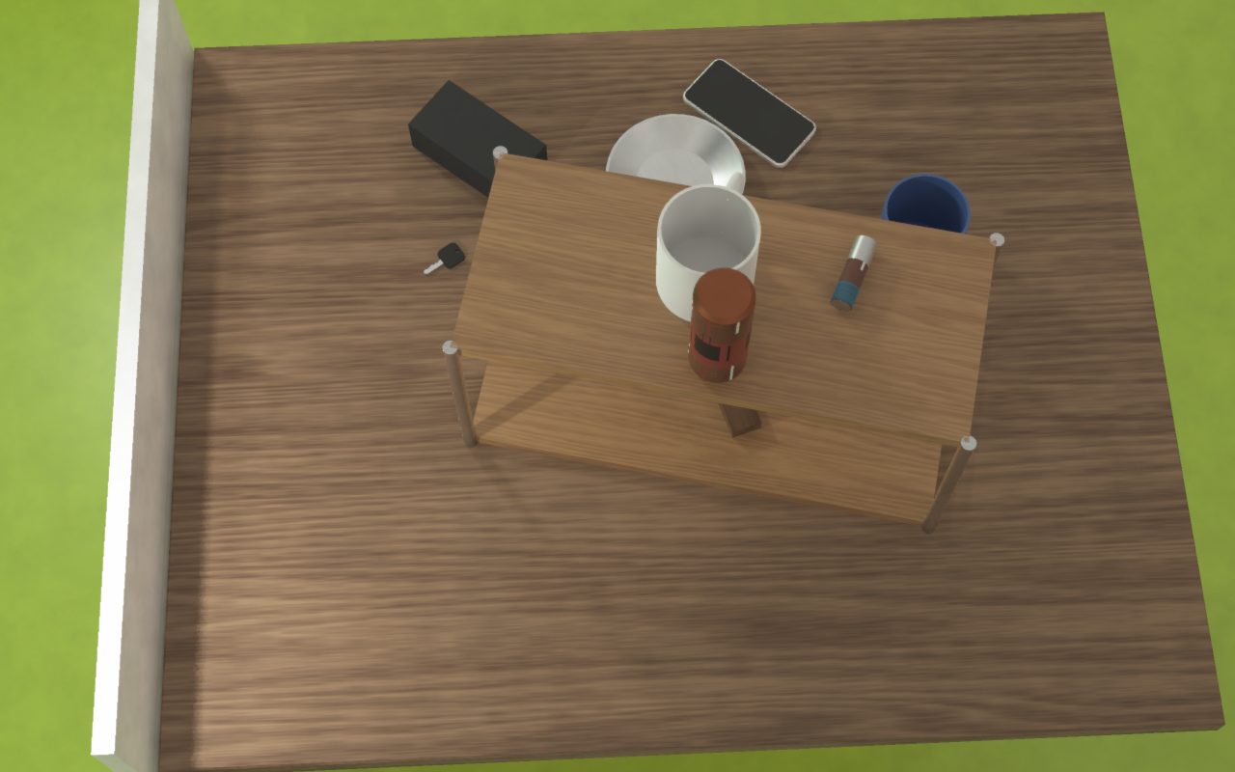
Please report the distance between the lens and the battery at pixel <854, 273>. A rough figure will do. approx. 1.7 m
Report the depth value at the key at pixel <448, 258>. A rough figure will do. approx. 2.0 m
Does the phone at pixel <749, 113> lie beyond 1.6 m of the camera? yes
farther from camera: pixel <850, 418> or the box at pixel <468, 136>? the box at pixel <468, 136>
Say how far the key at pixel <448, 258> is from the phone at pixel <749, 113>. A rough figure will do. approx. 0.4 m
